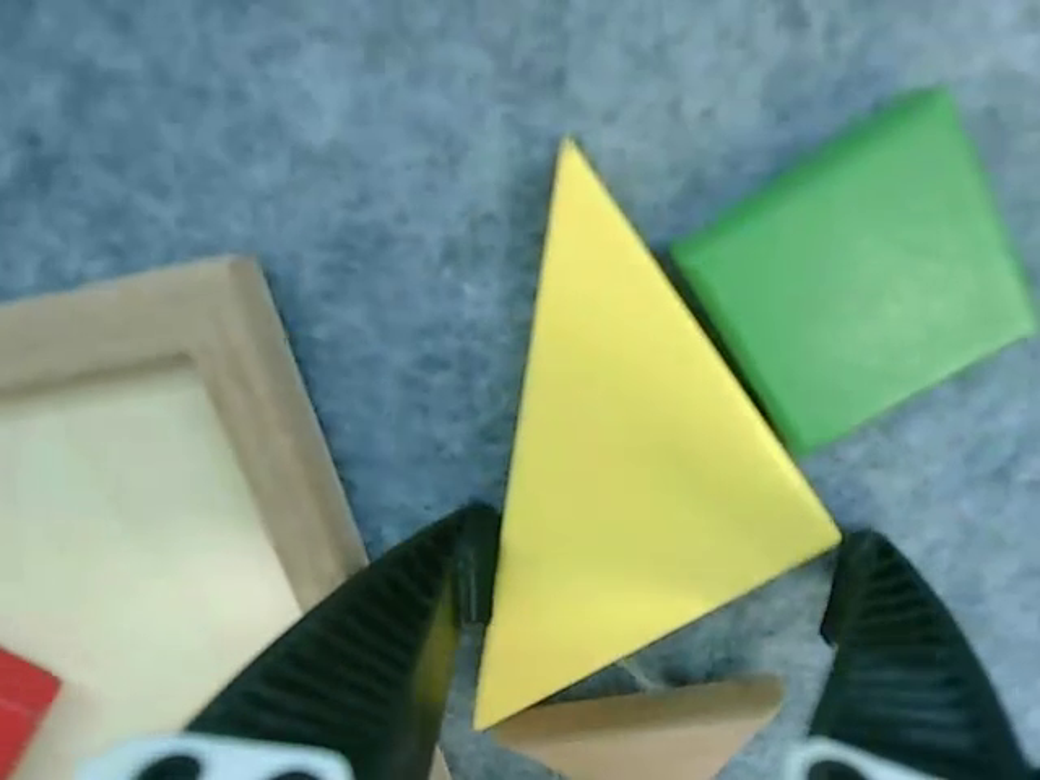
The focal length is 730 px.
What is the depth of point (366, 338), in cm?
10.6
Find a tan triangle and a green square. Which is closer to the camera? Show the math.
Tan triangle: pixel (628, 733), depth ≈ 12.1 cm
Green square: pixel (853, 270), depth ≈ 9.1 cm
Compare the depths: 9.1 < 12.1
Answer: green square
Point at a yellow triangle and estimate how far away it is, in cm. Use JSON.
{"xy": [634, 454], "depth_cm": 9.9}
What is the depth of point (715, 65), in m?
0.09
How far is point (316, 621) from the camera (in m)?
0.09
